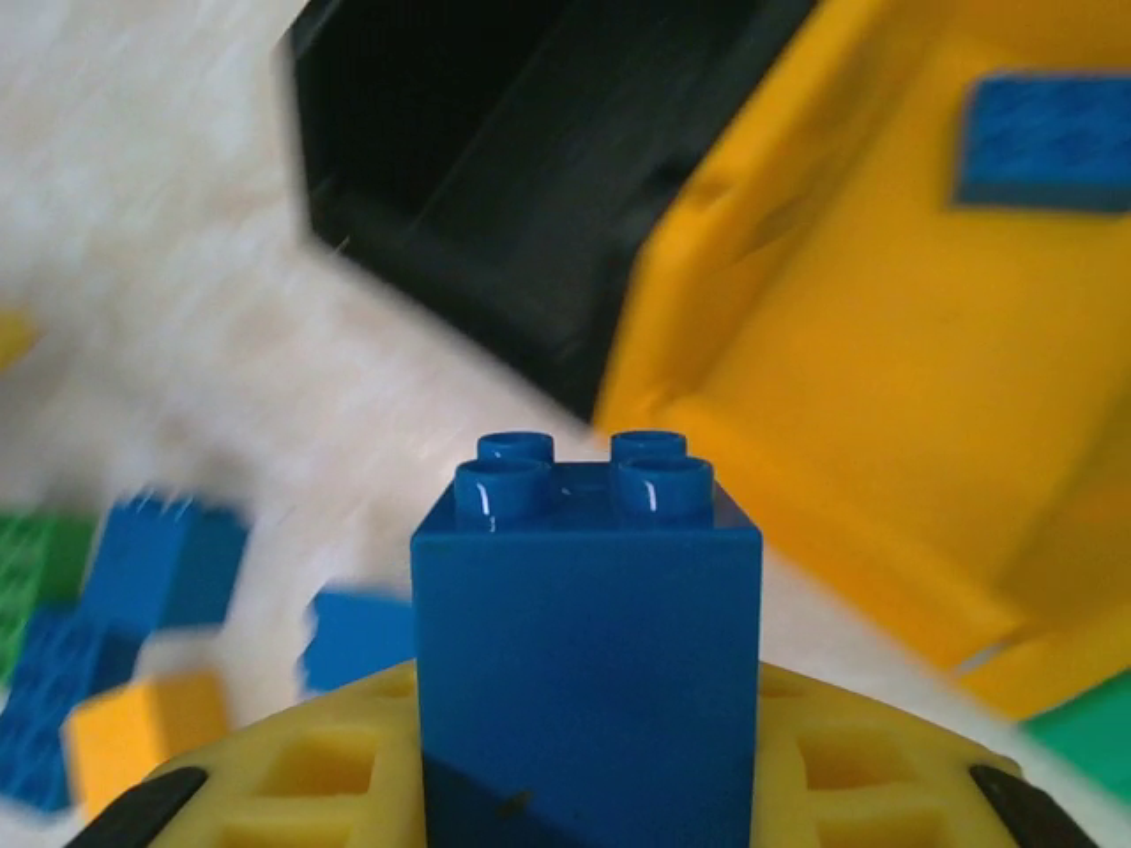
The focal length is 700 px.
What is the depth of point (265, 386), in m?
0.259
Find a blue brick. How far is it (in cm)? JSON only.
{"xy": [170, 555], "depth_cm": 21.8}
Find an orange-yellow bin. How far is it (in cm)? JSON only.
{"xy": [893, 363], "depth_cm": 20.3}
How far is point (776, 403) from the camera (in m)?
0.209
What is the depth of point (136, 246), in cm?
28.8
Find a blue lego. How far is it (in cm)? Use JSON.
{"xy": [587, 592], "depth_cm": 6.0}
